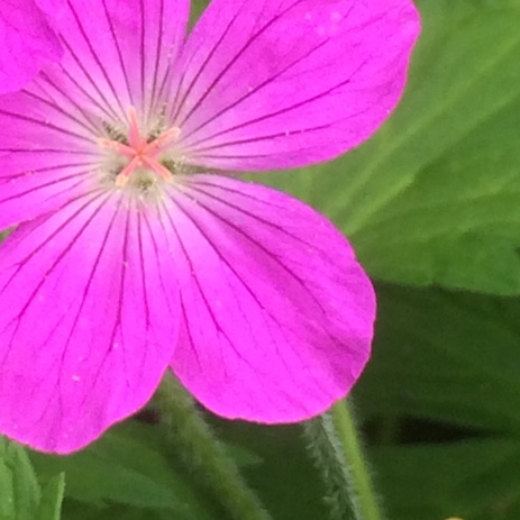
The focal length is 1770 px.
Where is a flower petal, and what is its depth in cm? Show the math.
Location: (70, 325)
Edges: (7, 435), (135, 208)
Span in the image = √((135 − 7)² + (435 − 208)²) = 261 px
Real span ≈ 1.7 cm
Distance from the camera = focal length × real span / span in the image = 1770 × 1.7 / 261 = 11.5 cm
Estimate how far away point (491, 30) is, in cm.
15.1
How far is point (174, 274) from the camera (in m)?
0.12
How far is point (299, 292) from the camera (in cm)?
11.8
